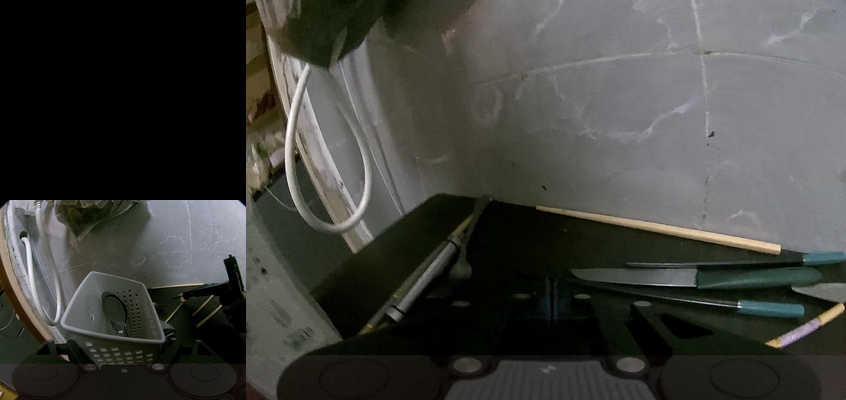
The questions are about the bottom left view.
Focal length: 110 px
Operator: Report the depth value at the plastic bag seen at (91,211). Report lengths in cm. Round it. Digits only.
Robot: 18
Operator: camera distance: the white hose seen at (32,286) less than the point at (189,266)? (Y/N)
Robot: Y.
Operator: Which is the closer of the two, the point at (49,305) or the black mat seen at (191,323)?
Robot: black mat seen at (191,323)
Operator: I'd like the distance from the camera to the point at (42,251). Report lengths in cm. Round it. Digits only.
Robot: 34
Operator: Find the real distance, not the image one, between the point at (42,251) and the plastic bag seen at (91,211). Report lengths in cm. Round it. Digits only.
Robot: 31
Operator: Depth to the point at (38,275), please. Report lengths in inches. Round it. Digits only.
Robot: 15
